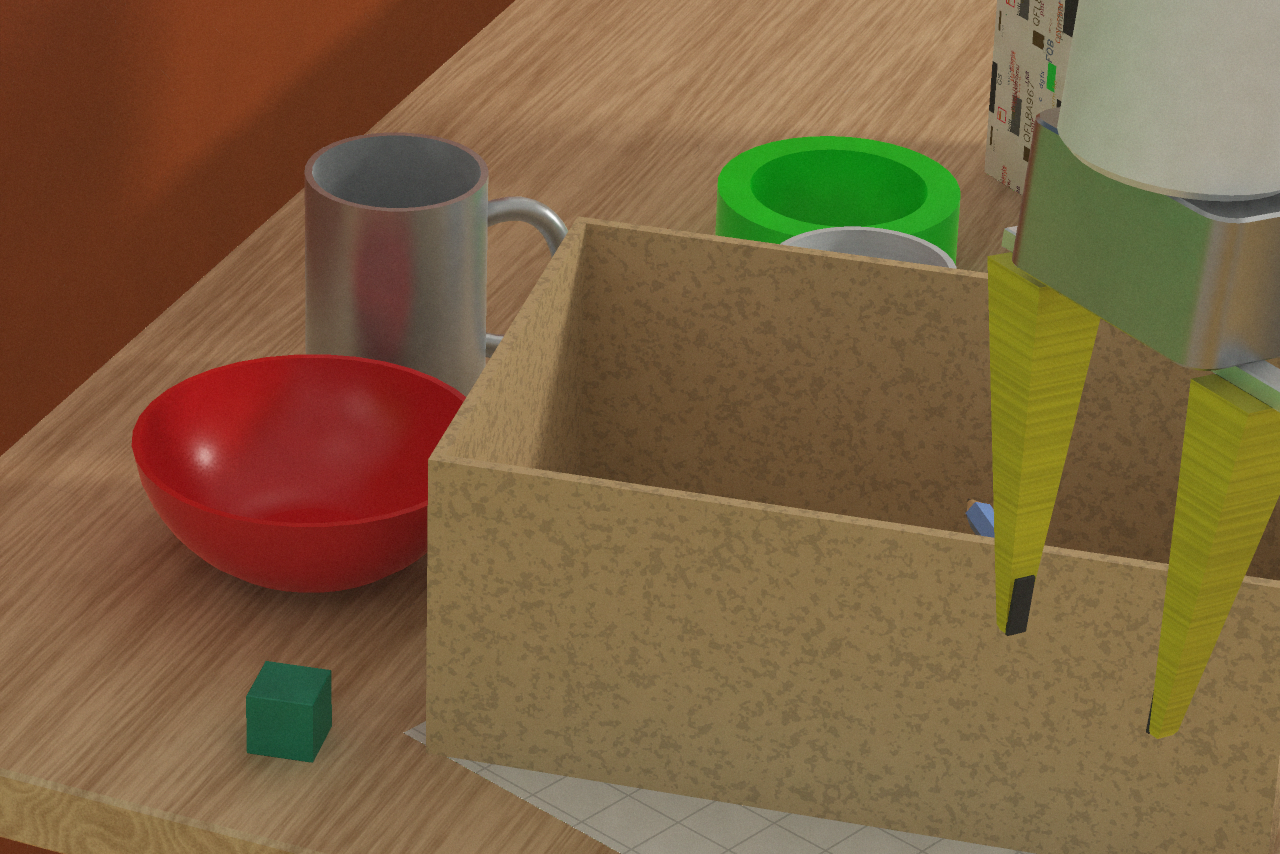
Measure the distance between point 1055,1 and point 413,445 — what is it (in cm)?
39.5

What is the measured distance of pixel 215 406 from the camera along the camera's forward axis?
1730 mm

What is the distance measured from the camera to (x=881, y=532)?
4.910 feet

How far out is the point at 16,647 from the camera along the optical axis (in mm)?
1640

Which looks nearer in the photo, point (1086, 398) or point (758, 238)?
point (1086, 398)

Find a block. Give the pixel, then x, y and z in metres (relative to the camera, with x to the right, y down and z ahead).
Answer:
(289, 711), at (-0.124, 0.101, 1.569)

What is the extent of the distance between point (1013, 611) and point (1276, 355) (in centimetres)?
12.9

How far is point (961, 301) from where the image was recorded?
1.669 metres

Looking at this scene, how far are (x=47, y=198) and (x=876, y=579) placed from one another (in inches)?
24.06

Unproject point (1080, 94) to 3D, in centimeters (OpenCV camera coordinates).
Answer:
(11.4, -8.6, 115.1)

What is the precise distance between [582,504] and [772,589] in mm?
71

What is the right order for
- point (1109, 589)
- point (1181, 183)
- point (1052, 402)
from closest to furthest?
1. point (1181, 183)
2. point (1052, 402)
3. point (1109, 589)

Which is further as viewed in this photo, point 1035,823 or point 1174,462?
point 1174,462

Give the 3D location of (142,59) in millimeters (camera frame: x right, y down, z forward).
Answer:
(-229, -169, 2046)

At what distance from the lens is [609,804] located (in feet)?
5.118

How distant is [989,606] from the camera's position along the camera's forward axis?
1500 mm

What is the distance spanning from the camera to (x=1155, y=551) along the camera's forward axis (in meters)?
1.699

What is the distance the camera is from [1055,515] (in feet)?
5.584
